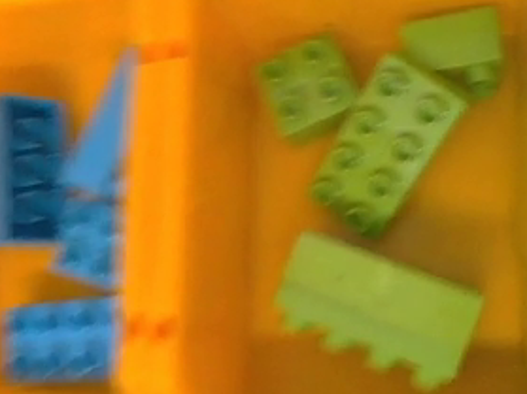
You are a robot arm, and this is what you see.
Which direction, left or right, must x grow across the image so that the blue brick at pixel (53, 342) gets a larger x than the lime green brick at pixel (393, 310)?
Left
After a 180-degree roll of the camera about its lens axis, is the blue brick at pixel (53, 342) pictured to the left or right of the lime green brick at pixel (393, 310)?
Right
